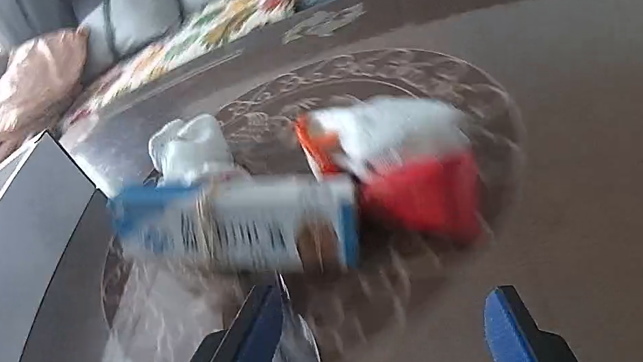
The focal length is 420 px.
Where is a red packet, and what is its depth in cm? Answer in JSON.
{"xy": [422, 195], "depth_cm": 20.2}
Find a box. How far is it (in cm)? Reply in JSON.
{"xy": [244, 230], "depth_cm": 20.5}
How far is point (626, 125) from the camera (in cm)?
22.6
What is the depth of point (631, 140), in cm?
21.7
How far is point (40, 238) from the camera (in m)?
0.349
